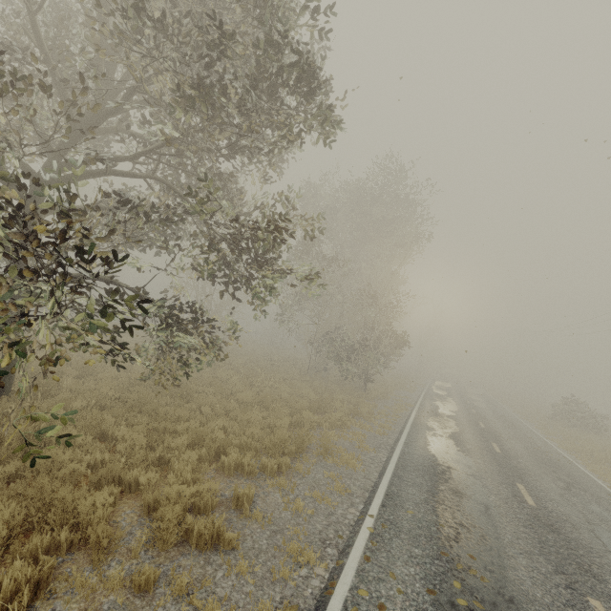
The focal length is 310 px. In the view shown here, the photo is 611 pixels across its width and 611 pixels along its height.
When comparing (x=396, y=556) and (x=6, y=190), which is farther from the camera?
(x=396, y=556)

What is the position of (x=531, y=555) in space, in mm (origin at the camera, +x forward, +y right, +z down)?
(5910, 4368, 4830)

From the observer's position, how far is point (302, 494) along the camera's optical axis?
6.80 metres

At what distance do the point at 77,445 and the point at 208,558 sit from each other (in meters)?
4.09

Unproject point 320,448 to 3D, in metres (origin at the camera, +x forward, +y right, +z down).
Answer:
(9.66, 0.47, 4.51)

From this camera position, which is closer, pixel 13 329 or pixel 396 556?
pixel 13 329

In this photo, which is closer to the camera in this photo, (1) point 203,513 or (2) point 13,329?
(2) point 13,329

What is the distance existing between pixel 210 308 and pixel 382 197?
16029mm

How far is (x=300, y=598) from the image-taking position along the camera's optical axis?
13.7 ft

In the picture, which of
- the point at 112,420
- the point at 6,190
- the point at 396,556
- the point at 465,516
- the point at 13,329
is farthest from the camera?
the point at 112,420

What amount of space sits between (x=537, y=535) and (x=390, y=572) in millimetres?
4353

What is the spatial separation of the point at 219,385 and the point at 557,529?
11682mm

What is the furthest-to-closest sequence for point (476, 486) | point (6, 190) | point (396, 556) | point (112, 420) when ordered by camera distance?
point (476, 486), point (112, 420), point (396, 556), point (6, 190)

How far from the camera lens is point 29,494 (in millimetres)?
4473

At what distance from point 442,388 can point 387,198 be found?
76.7 ft

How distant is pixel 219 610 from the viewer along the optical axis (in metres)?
3.61

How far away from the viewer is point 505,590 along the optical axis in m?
4.82

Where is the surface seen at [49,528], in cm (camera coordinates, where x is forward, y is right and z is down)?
(412, -346, 301)

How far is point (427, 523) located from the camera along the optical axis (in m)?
6.31

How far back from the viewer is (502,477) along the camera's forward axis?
9.80 metres

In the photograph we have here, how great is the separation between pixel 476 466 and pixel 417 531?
5800mm

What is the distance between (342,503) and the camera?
6.76 meters

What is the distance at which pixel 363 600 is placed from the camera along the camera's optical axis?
13.7 feet
